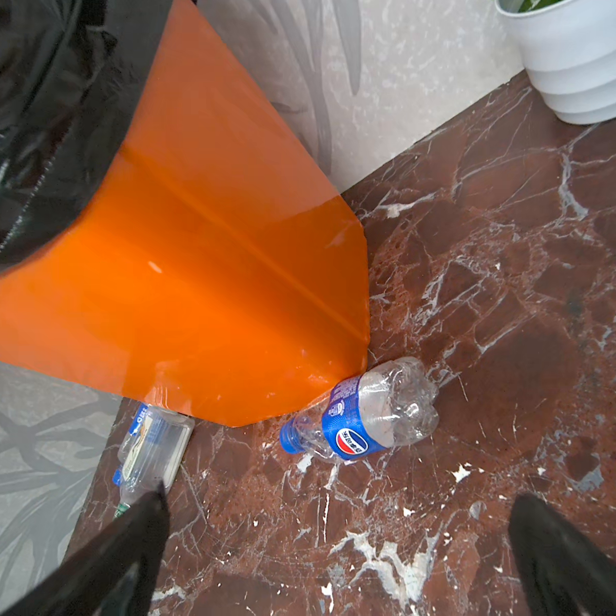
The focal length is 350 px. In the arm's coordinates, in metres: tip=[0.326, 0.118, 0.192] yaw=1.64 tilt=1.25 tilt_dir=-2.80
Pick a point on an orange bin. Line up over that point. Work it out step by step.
Orange bin: pixel (194, 300)
Where the gripper would land: (526, 562)
Error right in the picture ≈ -0.109 m
Error up in the picture ≈ 0.128 m
Picture right, in the arm's axes = (cos(yaw), sin(yaw)) = (cos(1.64), sin(1.64)) = (-0.069, 0.998)
Picture up, in the arm's axes = (-sin(yaw), cos(yaw)) = (-0.998, -0.069)
Move = error right * picture right + error up * picture up = -0.109 * (-0.069, 0.998) + 0.128 * (-0.998, -0.069) = (-0.120, -0.118) m
Goal = tip + move = (0.326, 0.118) + (-0.120, -0.118) = (0.206, 0.000) m
Distance to move = sqrt((-0.120)^2 + (-0.118)^2) = 0.168 m
Lined up before moving (within 0.02 m)? 0.168 >= 0.02, so no
